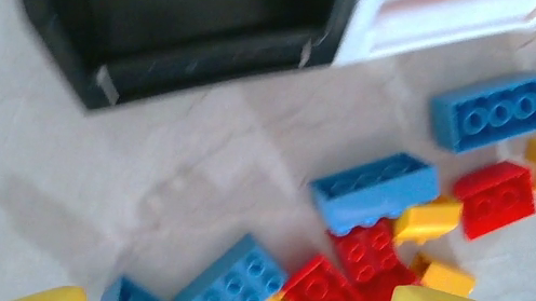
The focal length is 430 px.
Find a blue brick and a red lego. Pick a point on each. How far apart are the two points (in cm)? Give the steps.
Blue brick: at (499, 109), depth: about 24.2 cm
Red lego: at (495, 193), depth: about 25.4 cm
Gap across the image: about 5.0 cm
Depth gap = 25.4 - 24.2 = 1.2 cm
Straight-line distance = sqrt(gap across the image^2 + depth gap^2) = sqrt(5.0^2 + 1.2^2) = 5.1 cm
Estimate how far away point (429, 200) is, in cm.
23.3
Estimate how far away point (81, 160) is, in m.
0.229
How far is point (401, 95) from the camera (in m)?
0.249
